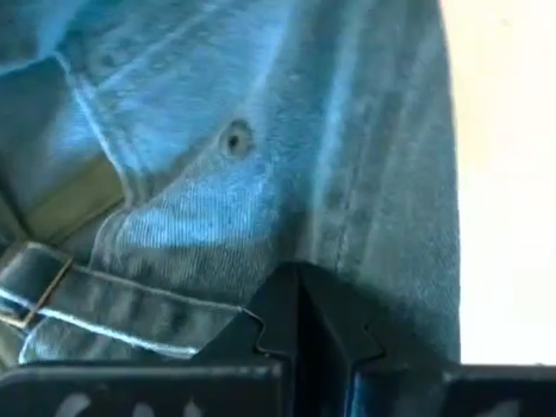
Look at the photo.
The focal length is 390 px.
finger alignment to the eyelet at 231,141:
Left by 0.020 m and up by 0.039 m.
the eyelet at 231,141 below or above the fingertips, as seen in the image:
Above.
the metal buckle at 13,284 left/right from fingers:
Left by 0.078 m.
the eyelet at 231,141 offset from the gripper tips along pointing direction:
0.007 m.
